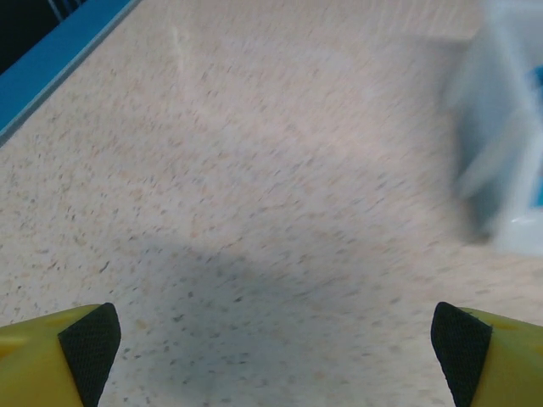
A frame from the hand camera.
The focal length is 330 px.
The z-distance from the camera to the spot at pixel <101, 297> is 19.2 centimetres.
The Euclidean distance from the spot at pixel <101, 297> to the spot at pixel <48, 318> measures 12.5 centimetres.
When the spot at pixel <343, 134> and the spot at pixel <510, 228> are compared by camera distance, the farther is the spot at pixel <343, 134>.
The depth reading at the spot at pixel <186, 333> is 18.1 centimetres.
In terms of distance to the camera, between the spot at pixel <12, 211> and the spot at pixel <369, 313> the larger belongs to the spot at pixel <12, 211>.
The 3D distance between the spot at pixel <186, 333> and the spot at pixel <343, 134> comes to 18.5 centimetres.
